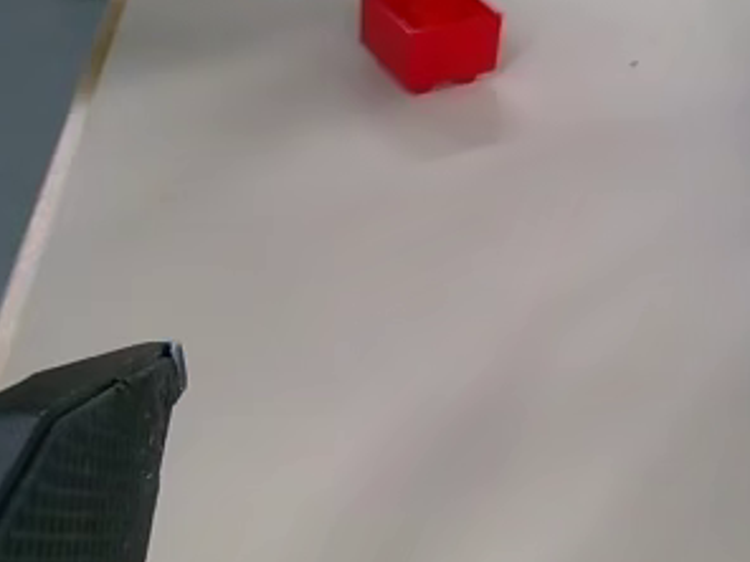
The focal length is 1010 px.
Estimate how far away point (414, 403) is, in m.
0.214
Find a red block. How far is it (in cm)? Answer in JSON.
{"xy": [432, 31], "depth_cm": 28.6}
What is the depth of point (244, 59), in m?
0.311
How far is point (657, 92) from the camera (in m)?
0.320
